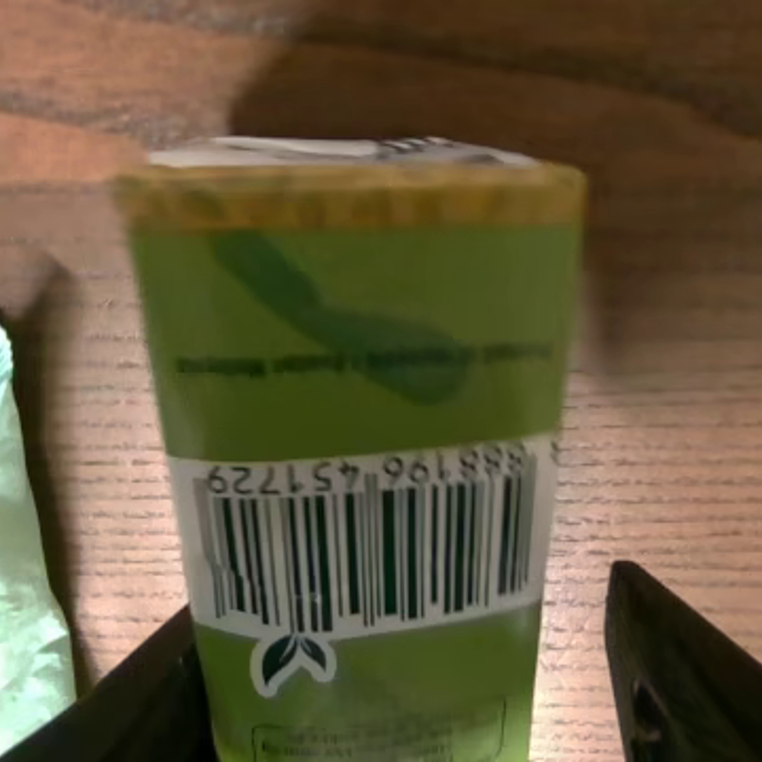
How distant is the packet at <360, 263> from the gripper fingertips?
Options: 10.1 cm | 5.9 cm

5.9 cm

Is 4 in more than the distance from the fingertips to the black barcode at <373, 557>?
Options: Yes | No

Yes

